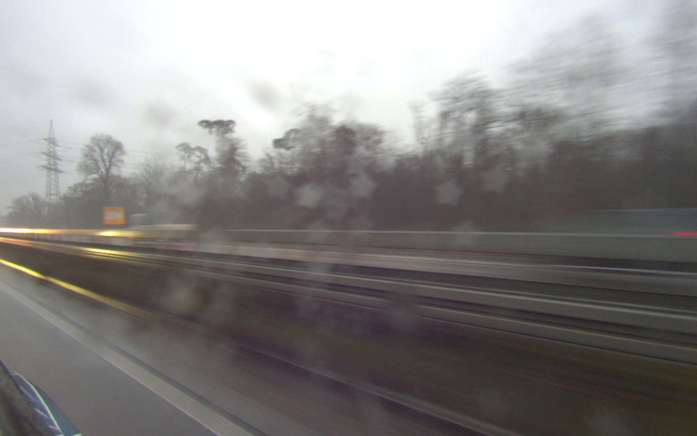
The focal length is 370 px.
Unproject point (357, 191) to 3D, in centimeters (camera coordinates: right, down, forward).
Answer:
(11, -31, 441)

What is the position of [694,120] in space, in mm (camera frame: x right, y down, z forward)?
(22764, -6232, 25127)

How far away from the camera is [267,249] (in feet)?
18.2

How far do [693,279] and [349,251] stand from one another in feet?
10.1

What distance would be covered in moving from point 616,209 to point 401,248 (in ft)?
6.44

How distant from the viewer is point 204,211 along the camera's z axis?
56.8 meters

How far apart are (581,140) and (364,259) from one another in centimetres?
3000

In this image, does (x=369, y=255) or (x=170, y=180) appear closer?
(x=170, y=180)

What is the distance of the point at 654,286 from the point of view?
2982 millimetres

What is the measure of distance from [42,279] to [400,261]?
10.8m

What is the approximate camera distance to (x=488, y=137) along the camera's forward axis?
112ft

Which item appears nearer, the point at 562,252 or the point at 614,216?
the point at 614,216

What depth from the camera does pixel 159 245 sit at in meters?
8.35

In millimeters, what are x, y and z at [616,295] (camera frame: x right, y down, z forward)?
(2365, 661, 3355)

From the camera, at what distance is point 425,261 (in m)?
4.02

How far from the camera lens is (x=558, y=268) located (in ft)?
10.5

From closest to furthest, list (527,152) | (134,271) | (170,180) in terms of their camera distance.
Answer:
(170,180), (134,271), (527,152)

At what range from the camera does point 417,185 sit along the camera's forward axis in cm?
395

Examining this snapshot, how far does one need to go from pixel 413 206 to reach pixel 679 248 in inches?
82.8

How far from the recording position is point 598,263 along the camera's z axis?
2922 millimetres

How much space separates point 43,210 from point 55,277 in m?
6.94

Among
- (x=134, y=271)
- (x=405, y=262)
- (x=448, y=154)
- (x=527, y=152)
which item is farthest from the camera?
(x=527, y=152)

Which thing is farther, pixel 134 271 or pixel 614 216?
pixel 134 271
